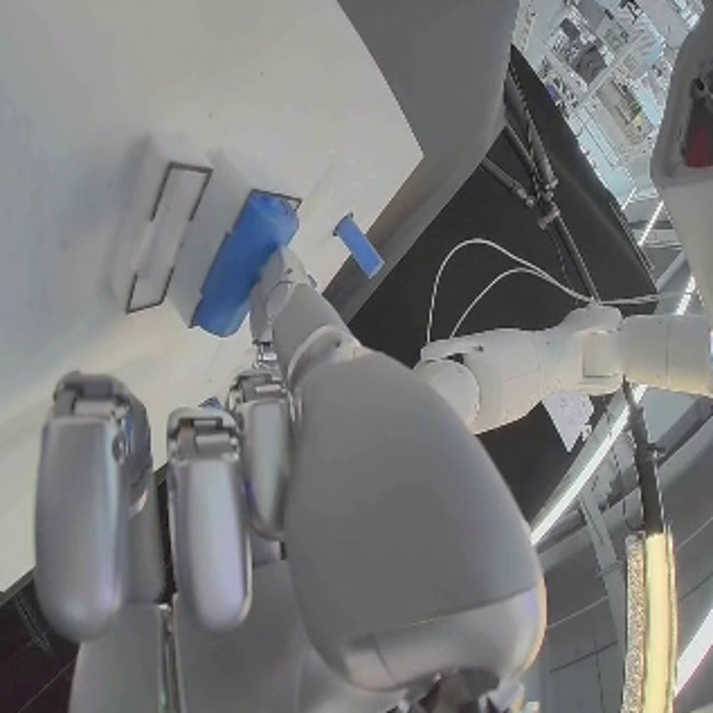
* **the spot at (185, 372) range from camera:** 8 in
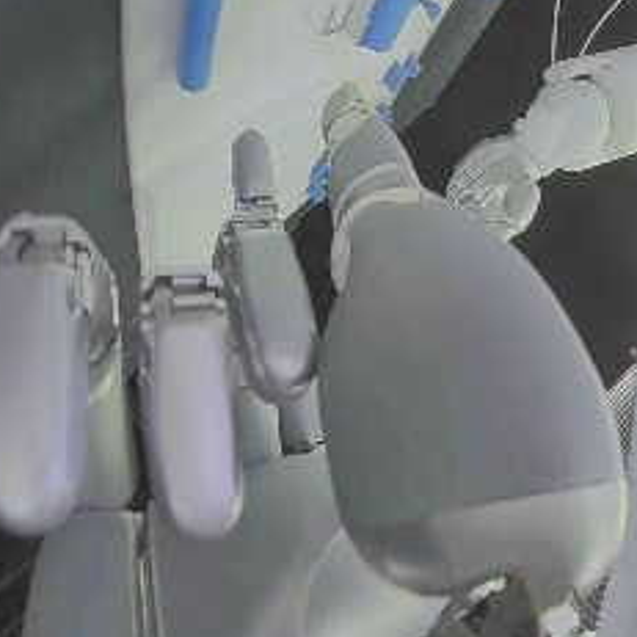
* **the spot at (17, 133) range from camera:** 4 in
